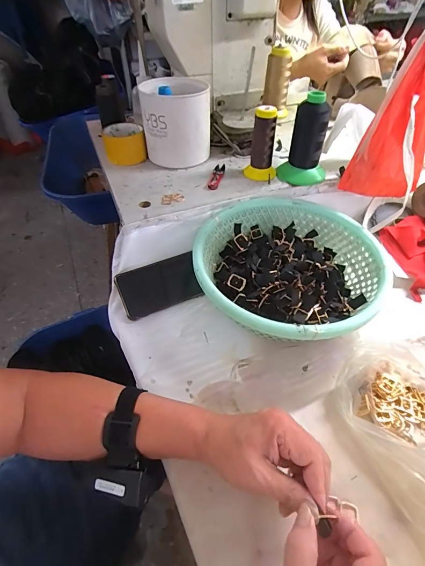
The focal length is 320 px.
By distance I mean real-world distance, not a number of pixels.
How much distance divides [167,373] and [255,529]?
0.192 m

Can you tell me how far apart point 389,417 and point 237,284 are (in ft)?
0.783

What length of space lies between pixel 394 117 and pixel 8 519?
73.7 cm

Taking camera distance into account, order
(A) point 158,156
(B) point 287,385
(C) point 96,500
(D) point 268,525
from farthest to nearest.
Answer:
(A) point 158,156
(C) point 96,500
(B) point 287,385
(D) point 268,525

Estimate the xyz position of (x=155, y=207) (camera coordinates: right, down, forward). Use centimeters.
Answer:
(-9.5, -12.8, 53.1)

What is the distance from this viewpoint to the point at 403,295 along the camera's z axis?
51.4cm

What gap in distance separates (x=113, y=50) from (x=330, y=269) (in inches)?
103.54

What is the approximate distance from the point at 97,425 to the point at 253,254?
31.5 centimetres

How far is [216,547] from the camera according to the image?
0.299 metres

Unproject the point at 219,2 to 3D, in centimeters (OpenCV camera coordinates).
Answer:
(1.1, -46.8, 52.7)

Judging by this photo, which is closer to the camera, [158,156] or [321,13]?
[158,156]

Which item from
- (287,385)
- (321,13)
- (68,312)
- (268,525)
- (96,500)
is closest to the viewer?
(268,525)

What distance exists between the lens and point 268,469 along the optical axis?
0.278 m

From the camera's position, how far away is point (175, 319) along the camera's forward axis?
19.08 inches

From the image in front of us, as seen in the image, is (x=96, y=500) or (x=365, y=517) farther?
(x=96, y=500)

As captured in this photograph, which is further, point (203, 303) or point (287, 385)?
point (203, 303)

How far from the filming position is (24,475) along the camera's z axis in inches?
17.17

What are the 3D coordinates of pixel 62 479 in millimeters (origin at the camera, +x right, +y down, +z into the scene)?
(-211, 278, 445)

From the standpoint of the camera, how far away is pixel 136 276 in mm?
526

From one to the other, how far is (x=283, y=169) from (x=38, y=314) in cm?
150.1

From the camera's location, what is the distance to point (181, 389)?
406 mm

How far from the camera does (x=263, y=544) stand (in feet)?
0.972

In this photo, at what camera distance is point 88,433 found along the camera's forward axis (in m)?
0.326
